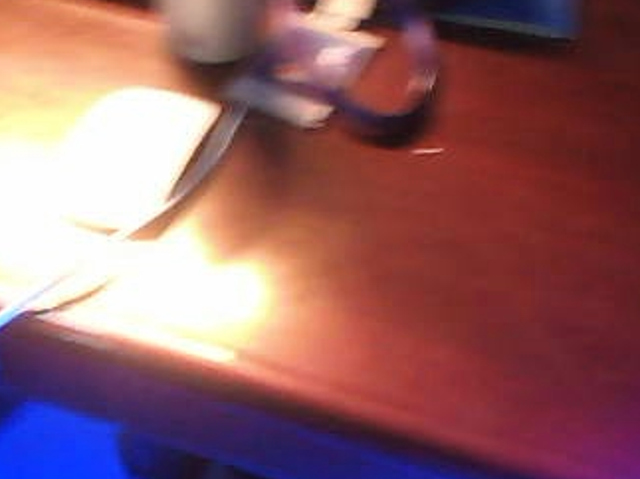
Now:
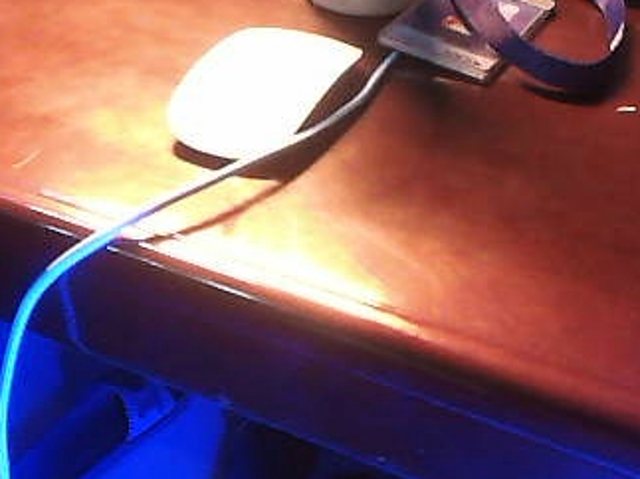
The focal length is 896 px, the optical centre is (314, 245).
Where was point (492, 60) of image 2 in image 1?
[323, 107]
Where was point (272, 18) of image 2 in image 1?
[136, 73]
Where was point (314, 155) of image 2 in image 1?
[180, 214]
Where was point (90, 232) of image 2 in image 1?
[1, 306]
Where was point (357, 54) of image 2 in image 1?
[212, 114]
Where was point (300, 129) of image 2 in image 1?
[170, 195]
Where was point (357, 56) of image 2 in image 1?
[213, 117]
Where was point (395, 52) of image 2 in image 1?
[244, 107]
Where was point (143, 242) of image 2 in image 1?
[46, 312]
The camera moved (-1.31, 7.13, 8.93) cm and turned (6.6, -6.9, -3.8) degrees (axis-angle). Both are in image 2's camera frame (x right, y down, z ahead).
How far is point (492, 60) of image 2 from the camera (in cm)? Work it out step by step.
Same point in image 1: (323, 107)
Lens distortion: small
Without the rotation = (323, 107) rotated by (-6.6, 6.9, 3.8) degrees = (437, 215)
Disparity in y = 215 − 60 = 155 px
Pixels from centre = 215 − 245 = -30 px
Depth = (focal length × move down − pixels from centre × move ahead) ÷ disparity = (896 × 7.13 − (-30) × 8.93) ÷ 155 = (6388.48 − (-267.9)) ÷ 155 = 6656.38 ÷ 155 = 42.9 cm
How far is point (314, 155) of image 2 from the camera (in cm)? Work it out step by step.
Same point in image 1: (180, 214)
Lens distortion: small
Without the rotation = (180, 214) rotated by (-6.6, 6.9, 3.8) degrees = (288, 312)
Disparity in y = 312 − 155 = 157 px
Pixels from centre = 312 − 245 = 67 px
Depth = (focal length × move down − pixels from centre × move ahead) ÷ disparity = (896 × 7.13 − 67 × 8.93) ÷ 157 = (6388.48 − 598.31) ÷ 157 = 5790.17 ÷ 157 = 36.9 cm
